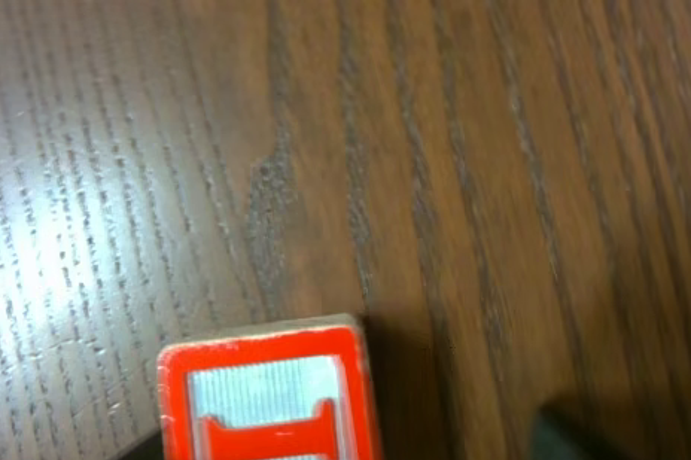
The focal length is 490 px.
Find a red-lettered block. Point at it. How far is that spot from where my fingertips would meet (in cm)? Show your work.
Where the fingertips would meet: at (363, 443), depth ≈ 9.5 cm
Red-lettered block: at (268, 411), depth ≈ 6.8 cm
Forward = object depth - fingertip depth = 6.8 - 9.5 = -2.7 cm
Right of the fingertips ≈ -1.3 cm
Down from the fingertips ≈ -1.4 cm
Straight-line distance = √(forward² + right² + down²) = √((-2.7)² + (-1.3)² + (-1.4)²) = 3.3 cm
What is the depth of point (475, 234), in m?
0.103
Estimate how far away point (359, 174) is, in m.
0.103
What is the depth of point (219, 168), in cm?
10.2
